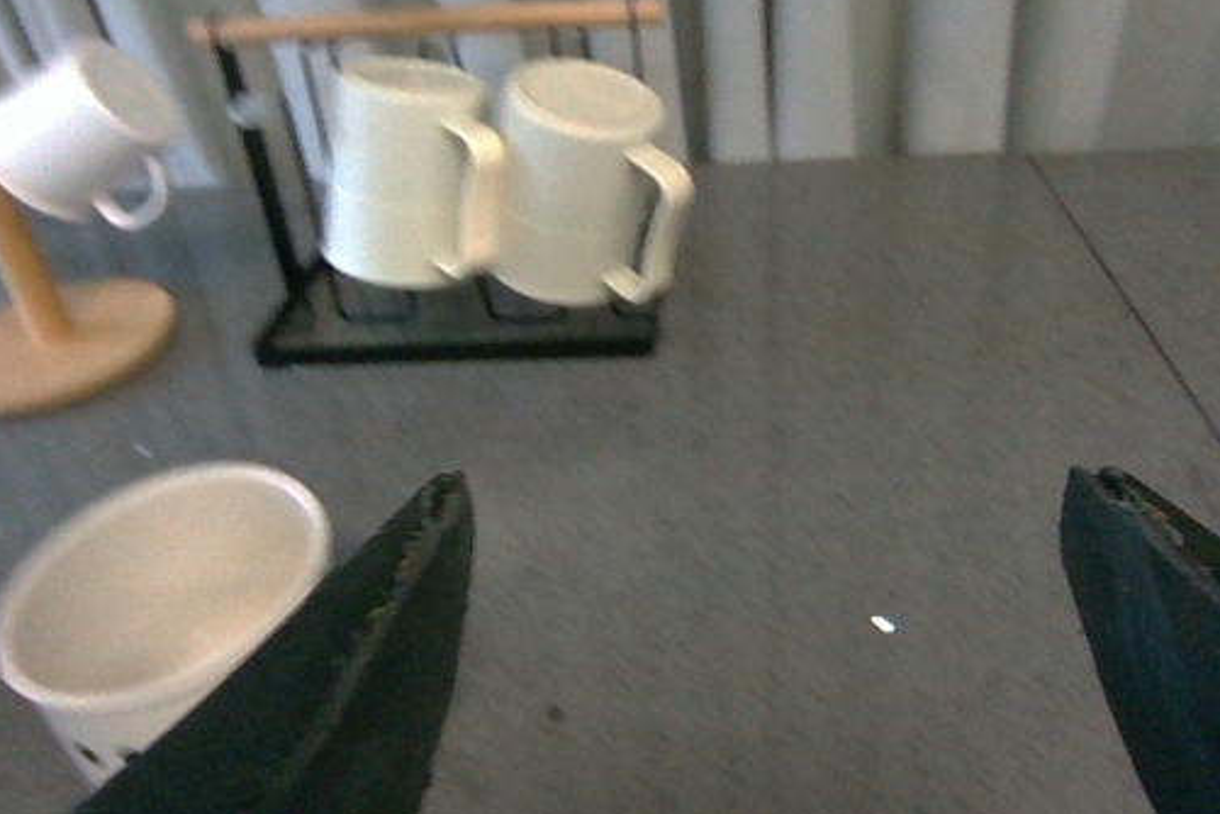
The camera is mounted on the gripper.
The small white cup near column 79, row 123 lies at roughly 48.4 centimeters from the camera.
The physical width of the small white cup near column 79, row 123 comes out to 9.1 centimeters.
